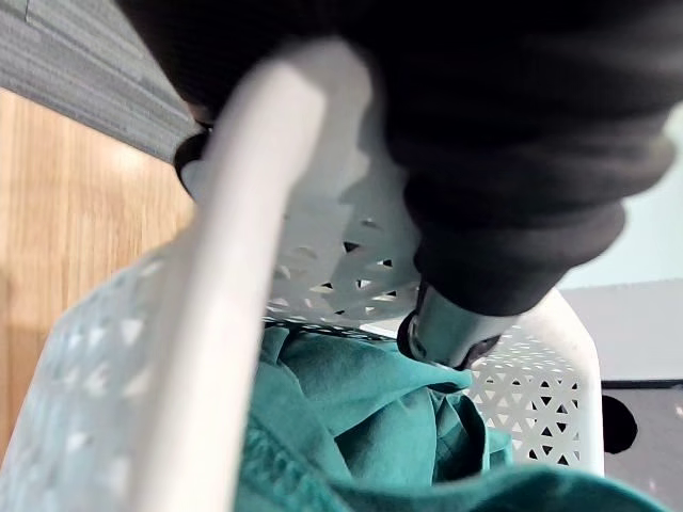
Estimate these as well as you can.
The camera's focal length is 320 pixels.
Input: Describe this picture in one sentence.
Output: A black, ribbed robot arm or gripper part reaches into a white plastic basket with green fabric inside, with wood-look and grey flooring nearby.
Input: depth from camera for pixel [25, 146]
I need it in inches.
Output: 7.6in
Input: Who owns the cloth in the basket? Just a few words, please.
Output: Can't tell from the photo.
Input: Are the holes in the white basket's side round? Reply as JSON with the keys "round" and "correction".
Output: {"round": false, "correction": "The holes in the basket's side are triangular."}
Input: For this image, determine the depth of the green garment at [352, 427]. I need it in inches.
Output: 5.5in
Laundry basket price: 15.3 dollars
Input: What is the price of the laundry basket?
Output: The laundry basket costs 15.3 dollars.
